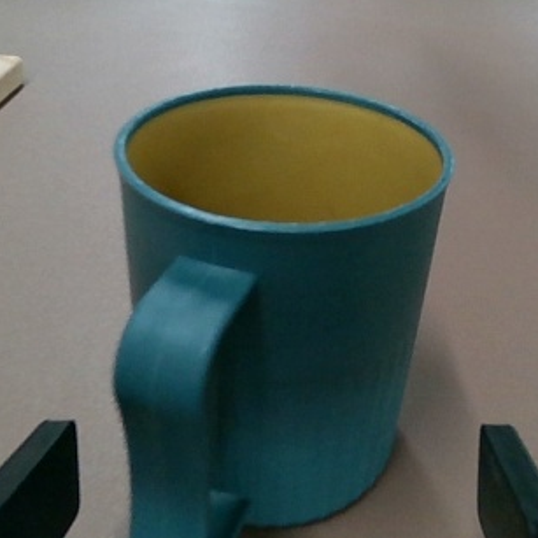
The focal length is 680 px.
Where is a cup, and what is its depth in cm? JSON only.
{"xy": [281, 205], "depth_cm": 20.4}
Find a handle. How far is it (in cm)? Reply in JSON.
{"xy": [188, 523], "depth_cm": 13.3}
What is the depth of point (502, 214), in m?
0.34
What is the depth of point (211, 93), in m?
0.19
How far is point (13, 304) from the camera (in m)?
0.25
